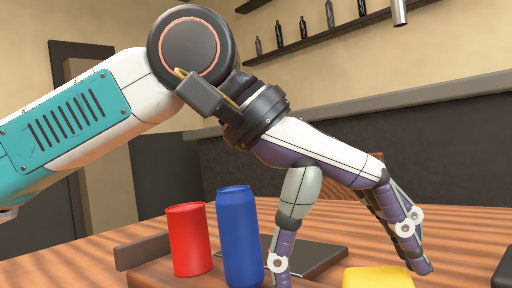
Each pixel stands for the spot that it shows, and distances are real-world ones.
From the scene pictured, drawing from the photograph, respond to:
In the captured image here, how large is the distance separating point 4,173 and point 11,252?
384.2 cm

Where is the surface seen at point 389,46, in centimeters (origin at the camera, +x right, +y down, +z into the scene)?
(118.0, -86.2, 295.2)

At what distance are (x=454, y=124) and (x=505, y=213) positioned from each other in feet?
4.034

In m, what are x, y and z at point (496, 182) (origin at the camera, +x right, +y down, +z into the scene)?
(1.219, 0.195, 1.692)

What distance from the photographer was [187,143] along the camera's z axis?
476.4 cm

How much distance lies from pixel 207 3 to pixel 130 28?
1.104 meters

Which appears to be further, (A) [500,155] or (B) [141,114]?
(A) [500,155]

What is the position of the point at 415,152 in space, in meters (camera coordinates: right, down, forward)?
(0.934, 0.050, 1.955)

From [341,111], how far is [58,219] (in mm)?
3164

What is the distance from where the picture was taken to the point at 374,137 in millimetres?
2121

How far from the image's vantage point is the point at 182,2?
4899 mm

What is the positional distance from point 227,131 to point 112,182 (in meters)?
3.787

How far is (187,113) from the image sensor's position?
4.804 metres

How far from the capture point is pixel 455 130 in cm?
179.7

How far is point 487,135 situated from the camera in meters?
1.698

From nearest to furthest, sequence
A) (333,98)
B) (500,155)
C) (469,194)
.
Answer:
(500,155), (469,194), (333,98)

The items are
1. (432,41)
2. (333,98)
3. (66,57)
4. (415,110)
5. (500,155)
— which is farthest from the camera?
(66,57)

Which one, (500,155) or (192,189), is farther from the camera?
(192,189)

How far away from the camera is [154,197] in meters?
4.344

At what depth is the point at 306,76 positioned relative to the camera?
11.823 ft

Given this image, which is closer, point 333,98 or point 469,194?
point 469,194

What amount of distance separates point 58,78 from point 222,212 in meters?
3.897

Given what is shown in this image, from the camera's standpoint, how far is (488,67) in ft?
8.080
